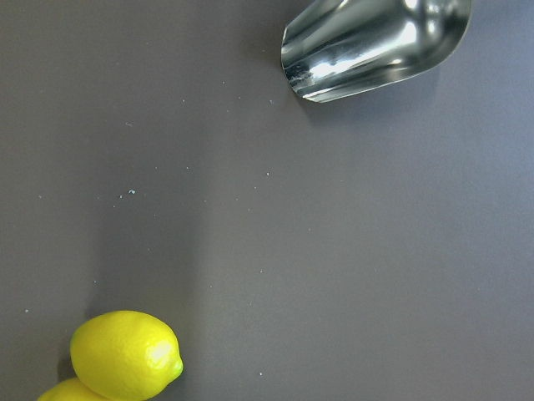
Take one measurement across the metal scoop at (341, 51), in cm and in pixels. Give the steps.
True size ≈ 13.4 cm
Edge pixels: (281, 51), (452, 51)
Apparent size = 452 - 281 = 171 px
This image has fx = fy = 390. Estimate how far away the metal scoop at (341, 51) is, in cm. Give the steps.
Distance = focal length * true size / apparent size = 390 * 13.4 / 171 = 30.6 cm
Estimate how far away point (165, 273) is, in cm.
34.5
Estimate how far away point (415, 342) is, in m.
0.35
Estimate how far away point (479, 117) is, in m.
0.34
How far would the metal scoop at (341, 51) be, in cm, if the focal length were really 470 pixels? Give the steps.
Distance = focal length * true size / apparent size = 470 * 13.4 / 171 = 36.8 cm
